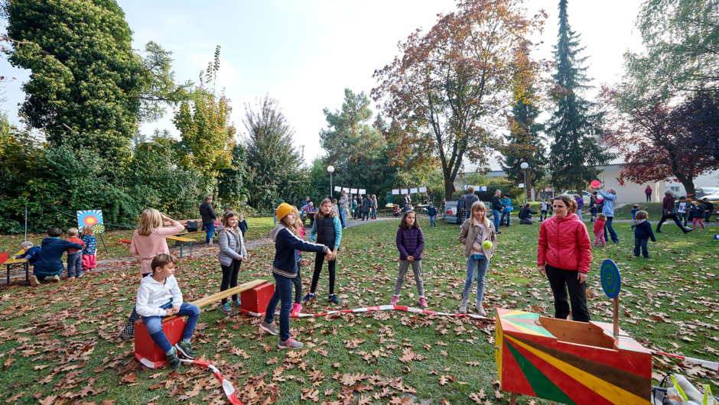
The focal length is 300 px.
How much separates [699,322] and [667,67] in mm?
25850

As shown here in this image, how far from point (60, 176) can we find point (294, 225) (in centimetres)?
1743

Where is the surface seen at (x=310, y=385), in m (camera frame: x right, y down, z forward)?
(-0.57, 2.15, 3.48)

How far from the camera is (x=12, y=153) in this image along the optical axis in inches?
571

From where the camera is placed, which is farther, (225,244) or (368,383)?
(225,244)

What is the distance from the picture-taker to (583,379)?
8.36 feet

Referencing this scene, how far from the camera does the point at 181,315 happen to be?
4.00 metres

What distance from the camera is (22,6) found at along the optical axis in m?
15.4

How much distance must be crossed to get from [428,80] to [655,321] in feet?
58.0

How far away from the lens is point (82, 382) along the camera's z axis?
3.60m

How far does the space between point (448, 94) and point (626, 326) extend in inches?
680

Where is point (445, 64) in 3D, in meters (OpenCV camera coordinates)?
(5.45, -8.75, 18.83)

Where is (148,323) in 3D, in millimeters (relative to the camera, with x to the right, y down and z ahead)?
(-2599, 1490, 3650)

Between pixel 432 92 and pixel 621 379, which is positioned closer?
pixel 621 379

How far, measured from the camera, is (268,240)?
47.7 feet

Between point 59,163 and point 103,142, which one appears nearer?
point 59,163

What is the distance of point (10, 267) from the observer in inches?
307

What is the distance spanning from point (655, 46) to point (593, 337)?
29557 millimetres

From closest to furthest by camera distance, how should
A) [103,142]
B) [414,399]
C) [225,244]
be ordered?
1. [414,399]
2. [225,244]
3. [103,142]

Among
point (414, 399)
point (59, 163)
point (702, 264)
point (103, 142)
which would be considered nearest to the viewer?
point (414, 399)

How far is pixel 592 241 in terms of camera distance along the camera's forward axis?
11.9 metres

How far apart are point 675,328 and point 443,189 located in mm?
29716

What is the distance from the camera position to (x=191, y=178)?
20.6m
